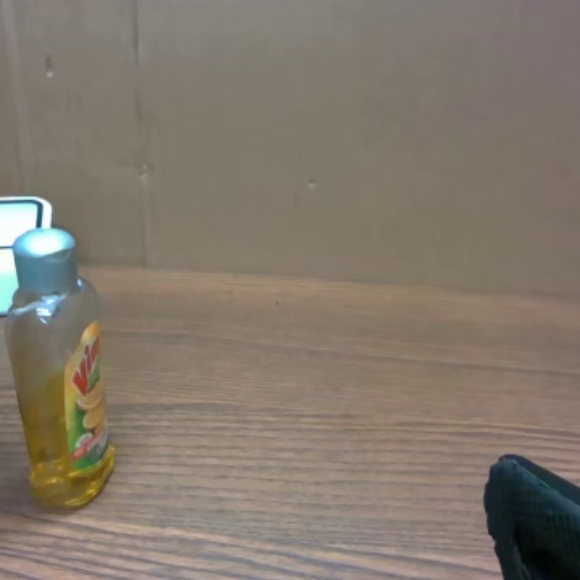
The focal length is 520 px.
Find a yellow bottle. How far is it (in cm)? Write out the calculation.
Position in the image: (53, 313)
Edges: (13, 372), (98, 363)
Size in the image = sqrt((98 - 13)^2 + (372 - 363)^2) = 85 px
Physical size: about 4.6 cm
Depth = focal length * physical size / size in the image = 520 * 4.6 / 85 = 28.1 cm
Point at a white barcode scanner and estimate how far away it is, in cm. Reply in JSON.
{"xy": [0, 218], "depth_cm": 54.7}
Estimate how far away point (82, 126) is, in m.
0.586
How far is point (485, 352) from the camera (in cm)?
49.4
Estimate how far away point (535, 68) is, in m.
0.511
